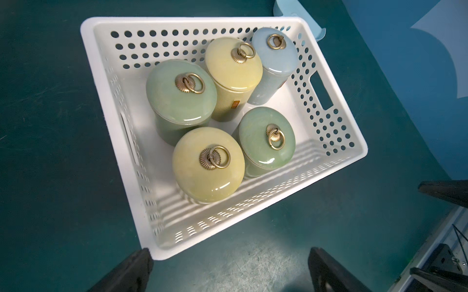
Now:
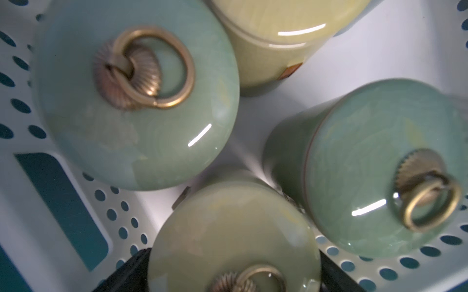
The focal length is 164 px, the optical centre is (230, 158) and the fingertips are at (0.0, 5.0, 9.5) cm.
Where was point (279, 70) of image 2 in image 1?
[231, 102]
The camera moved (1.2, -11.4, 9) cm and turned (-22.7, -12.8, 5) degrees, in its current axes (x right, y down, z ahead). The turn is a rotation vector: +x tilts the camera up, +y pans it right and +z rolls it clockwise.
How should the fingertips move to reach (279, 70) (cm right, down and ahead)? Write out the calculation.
Match in image 1: (231, 102)
Lens distortion: small, but non-square pixels can throw off triangulation
Depth by eye ≈ 8.9 cm
Right of the camera ≈ 2.6 cm
Down from the camera ≈ -4.5 cm
From the fingertips = (right, down, depth) − fingertips = (2.6, -4.5, 8.9) − (0.0, 5.0, 9.5) = (2.6, -9.5, -0.6) cm
Would the fingertips close on that exact spot? no
